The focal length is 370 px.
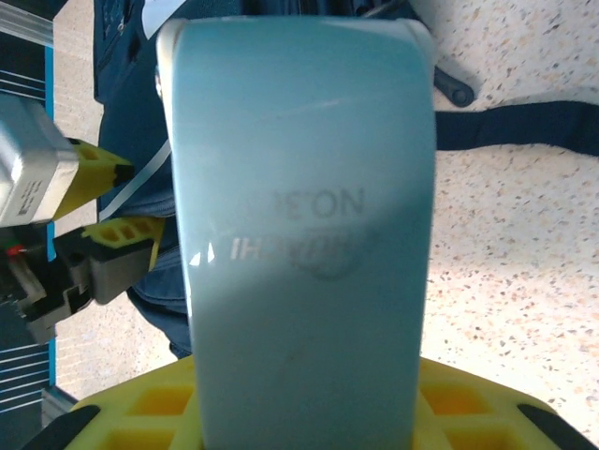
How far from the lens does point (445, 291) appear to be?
0.225 metres

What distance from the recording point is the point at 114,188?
27.8 centimetres

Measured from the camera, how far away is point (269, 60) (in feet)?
0.166

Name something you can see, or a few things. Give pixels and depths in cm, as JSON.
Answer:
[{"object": "pale blue pencil case", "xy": [299, 216], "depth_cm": 5.1}]

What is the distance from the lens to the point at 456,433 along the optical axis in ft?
0.188

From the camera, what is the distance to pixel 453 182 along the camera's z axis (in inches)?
8.75

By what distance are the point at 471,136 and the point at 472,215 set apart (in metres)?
0.046

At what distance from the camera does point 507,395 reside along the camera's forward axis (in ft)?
0.215

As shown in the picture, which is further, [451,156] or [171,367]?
[451,156]

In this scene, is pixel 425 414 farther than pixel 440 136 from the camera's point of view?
No

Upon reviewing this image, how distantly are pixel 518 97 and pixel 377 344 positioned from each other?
0.663ft

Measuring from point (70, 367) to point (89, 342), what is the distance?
0.105m

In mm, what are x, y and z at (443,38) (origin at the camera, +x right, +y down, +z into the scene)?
(89, -118, 227)

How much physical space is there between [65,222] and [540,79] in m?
0.707

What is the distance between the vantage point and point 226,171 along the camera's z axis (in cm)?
5.0

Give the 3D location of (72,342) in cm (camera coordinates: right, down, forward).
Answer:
(-39.7, 19.8, 63.0)

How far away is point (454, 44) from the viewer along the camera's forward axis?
8.76 inches

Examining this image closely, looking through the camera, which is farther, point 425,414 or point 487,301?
point 487,301
